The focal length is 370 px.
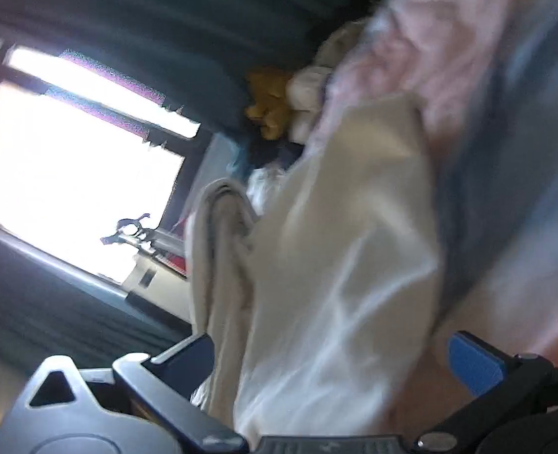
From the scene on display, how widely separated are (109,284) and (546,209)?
2046 mm

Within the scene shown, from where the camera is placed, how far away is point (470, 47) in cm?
29.0

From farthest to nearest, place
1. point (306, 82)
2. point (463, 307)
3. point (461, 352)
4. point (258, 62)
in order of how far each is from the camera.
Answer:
point (258, 62) > point (306, 82) > point (463, 307) > point (461, 352)

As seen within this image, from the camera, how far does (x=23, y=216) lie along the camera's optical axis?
1805mm

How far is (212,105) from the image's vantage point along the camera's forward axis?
1.41 meters

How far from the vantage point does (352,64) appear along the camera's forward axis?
527mm

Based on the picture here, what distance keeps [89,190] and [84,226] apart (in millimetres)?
198

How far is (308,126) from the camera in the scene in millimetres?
1073

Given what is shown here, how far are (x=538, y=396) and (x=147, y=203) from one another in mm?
1951

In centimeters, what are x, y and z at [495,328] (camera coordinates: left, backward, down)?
(-11.4, -16.6, 5.3)

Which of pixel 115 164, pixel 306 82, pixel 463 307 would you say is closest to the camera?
pixel 463 307

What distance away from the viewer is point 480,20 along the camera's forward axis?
0.942ft

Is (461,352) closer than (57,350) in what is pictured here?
Yes

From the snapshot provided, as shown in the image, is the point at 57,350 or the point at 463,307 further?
the point at 57,350

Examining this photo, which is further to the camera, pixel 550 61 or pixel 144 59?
pixel 144 59

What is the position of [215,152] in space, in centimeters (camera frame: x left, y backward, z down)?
(29.5, -166.4, -34.1)

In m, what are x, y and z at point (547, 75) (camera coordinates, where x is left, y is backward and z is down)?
(-0.189, -0.200, -0.117)

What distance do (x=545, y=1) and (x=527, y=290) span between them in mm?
261

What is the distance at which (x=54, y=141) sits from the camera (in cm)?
171.8

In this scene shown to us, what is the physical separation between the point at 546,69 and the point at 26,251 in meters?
2.21

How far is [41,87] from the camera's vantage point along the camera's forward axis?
159.1cm

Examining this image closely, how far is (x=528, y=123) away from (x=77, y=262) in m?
2.18

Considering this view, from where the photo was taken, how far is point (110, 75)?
4.537 ft
